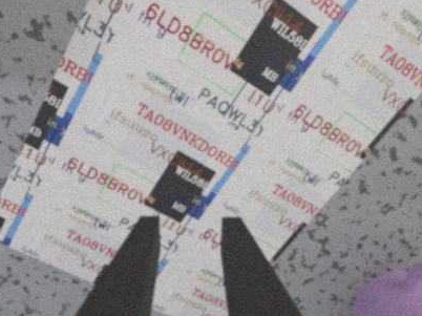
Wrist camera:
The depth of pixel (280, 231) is 24.1 cm.
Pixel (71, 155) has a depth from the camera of 20.4 cm.
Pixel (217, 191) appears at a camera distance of 22.4 cm.
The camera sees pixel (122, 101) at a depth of 19.4 cm.
